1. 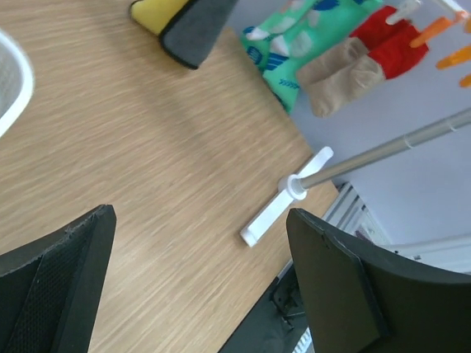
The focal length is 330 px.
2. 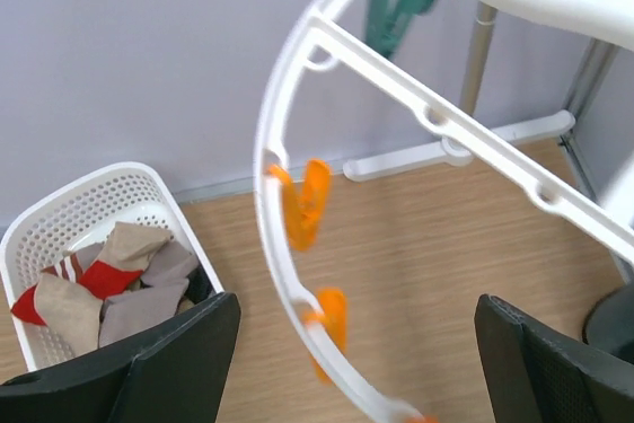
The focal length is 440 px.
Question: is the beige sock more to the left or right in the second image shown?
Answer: Left

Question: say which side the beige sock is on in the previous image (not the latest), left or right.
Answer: Right

